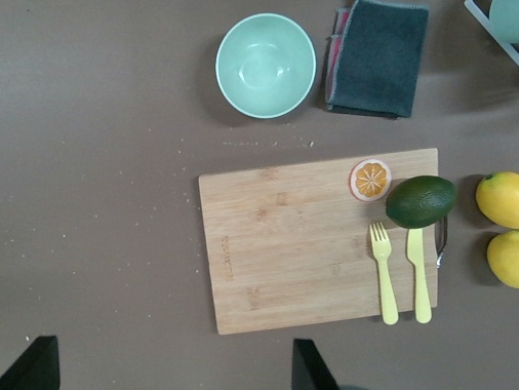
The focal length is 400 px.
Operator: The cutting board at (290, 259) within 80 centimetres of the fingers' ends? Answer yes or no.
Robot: Yes.
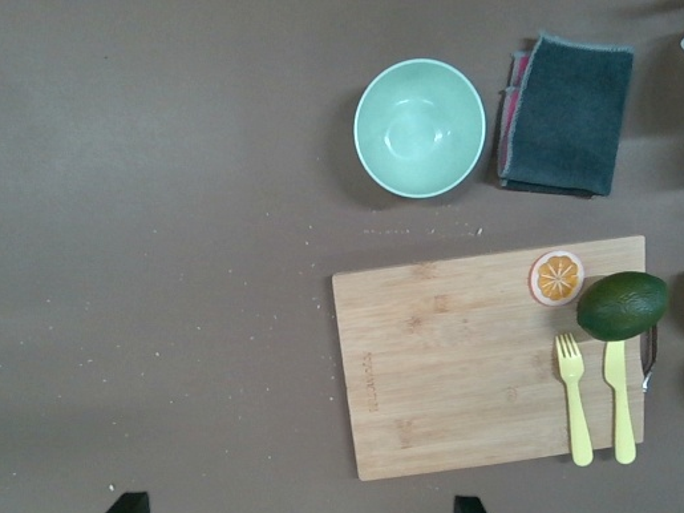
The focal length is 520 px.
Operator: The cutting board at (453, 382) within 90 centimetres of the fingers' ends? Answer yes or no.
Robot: Yes.
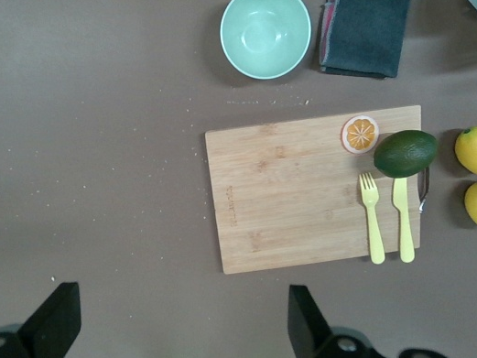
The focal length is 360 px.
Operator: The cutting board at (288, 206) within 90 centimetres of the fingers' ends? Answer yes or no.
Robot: Yes.
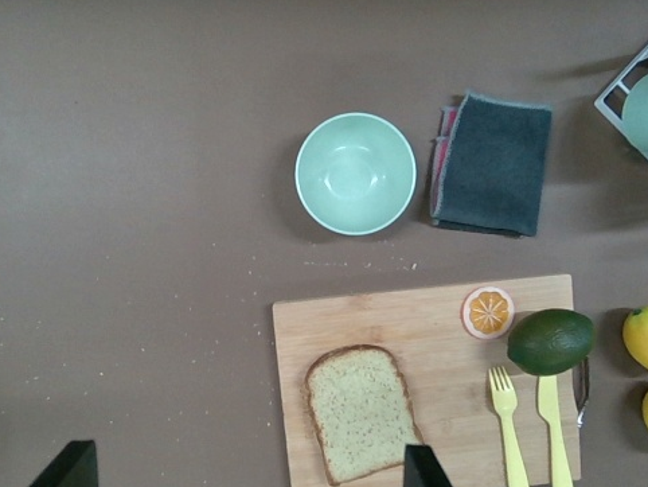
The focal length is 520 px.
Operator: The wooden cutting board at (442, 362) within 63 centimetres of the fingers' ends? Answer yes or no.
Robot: Yes.
